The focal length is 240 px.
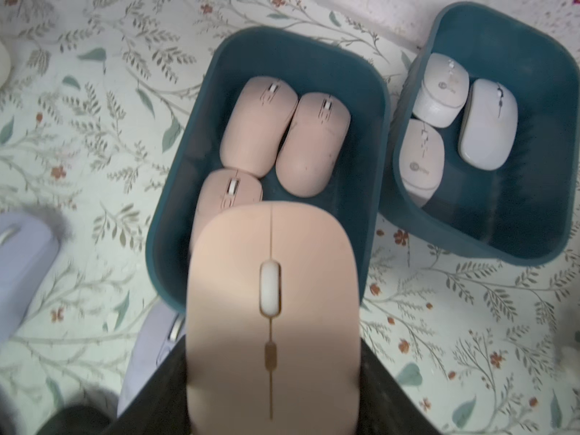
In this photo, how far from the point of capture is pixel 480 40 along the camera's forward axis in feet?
1.033

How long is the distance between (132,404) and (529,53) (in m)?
0.461

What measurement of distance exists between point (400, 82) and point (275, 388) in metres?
0.361

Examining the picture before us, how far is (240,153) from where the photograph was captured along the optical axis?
244 millimetres

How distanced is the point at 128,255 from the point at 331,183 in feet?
0.740

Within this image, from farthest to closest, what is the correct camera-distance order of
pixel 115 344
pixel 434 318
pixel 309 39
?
pixel 434 318 > pixel 309 39 > pixel 115 344

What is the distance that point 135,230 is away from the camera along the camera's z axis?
0.234 metres

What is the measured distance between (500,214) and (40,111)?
1.695 ft

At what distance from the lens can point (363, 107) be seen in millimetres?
267

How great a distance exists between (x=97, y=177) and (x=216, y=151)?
0.412 ft

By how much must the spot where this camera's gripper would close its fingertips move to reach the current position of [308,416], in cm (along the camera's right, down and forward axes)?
(1.2, 0.6, -2.2)

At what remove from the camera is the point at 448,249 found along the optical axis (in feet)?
0.873

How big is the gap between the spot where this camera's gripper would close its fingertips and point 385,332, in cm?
19.7

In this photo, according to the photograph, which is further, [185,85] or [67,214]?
[185,85]

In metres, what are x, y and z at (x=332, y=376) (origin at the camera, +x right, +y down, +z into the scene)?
(0.013, 0.046, 0.077)

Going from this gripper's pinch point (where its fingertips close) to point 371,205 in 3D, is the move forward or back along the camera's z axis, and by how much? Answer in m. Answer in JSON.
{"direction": "forward", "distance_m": 0.123}

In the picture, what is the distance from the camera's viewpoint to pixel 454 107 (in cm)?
28.8

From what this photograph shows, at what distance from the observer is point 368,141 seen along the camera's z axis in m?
0.251

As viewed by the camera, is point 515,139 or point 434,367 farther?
point 515,139

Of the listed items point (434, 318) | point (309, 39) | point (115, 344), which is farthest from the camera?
point (434, 318)

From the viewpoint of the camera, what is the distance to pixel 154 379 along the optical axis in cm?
7.1

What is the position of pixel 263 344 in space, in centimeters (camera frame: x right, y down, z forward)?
(-0.9, 3.7, 7.6)

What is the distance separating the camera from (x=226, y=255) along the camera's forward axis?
0.273ft

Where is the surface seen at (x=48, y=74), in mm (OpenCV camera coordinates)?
(-271, -149, 250)

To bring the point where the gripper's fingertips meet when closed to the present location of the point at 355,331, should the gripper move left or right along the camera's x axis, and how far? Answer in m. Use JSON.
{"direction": "right", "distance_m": 0.027}

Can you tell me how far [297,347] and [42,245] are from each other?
9.77 inches

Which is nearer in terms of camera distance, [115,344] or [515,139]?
[115,344]
